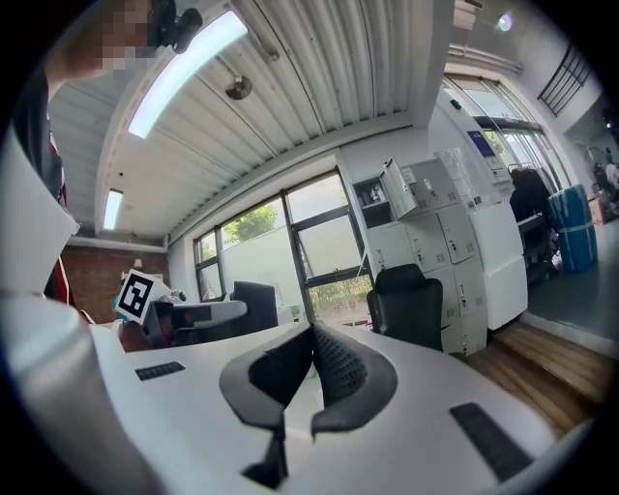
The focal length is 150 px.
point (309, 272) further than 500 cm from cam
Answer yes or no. No
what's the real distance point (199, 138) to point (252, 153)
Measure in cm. 75.1 cm
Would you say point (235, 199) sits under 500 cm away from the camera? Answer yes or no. Yes
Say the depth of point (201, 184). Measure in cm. 204.1 cm
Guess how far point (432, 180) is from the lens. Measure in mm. 983 mm
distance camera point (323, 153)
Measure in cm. 184.3 cm
